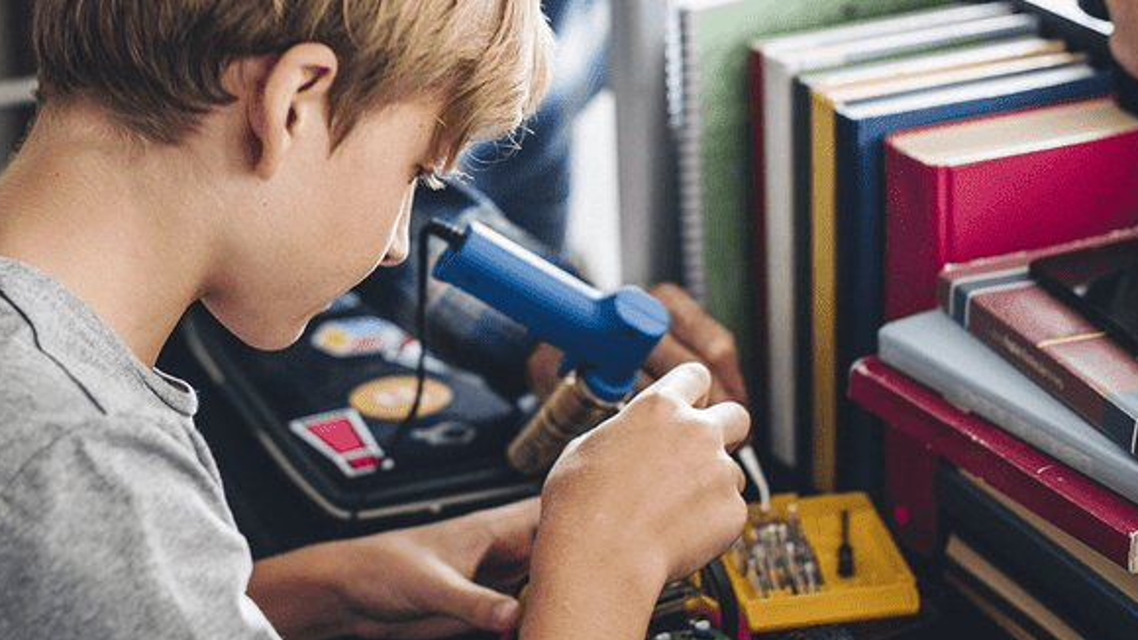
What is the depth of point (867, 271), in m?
1.140
